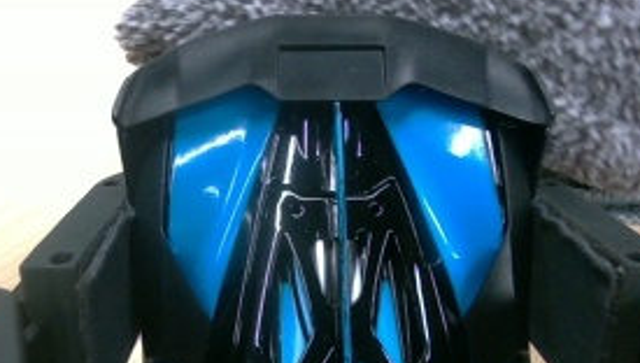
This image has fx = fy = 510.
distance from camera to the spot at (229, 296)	0.079 metres
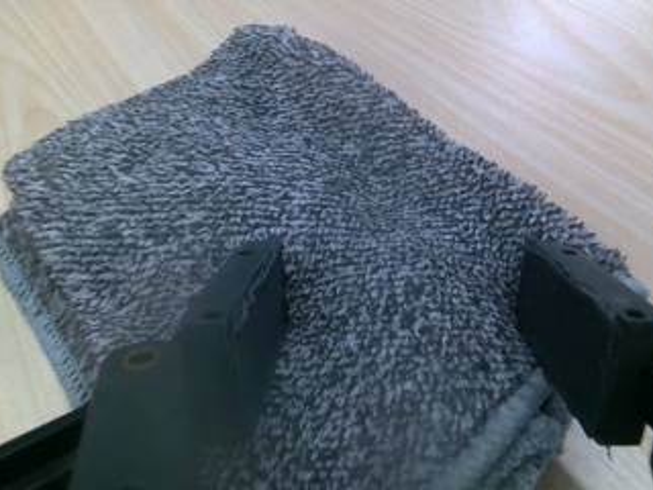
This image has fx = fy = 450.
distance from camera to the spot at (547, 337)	0.076 metres
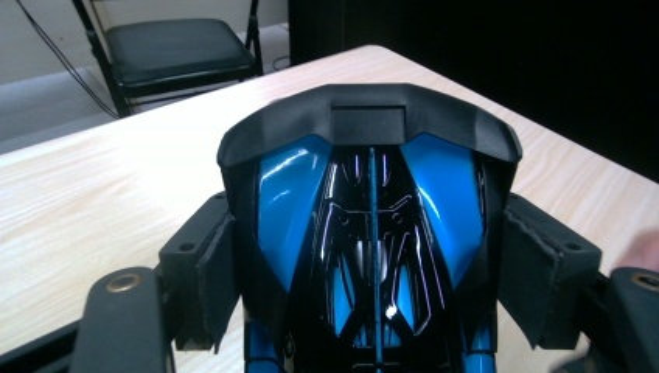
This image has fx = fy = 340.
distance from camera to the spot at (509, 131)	0.078 metres
